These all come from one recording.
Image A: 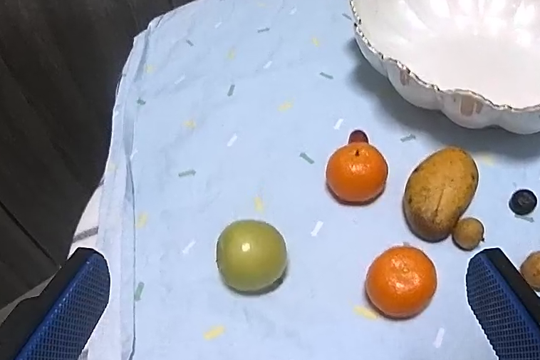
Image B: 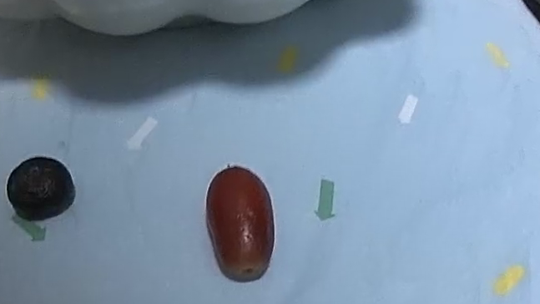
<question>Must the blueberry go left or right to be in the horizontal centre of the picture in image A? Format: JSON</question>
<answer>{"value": "left"}</answer>
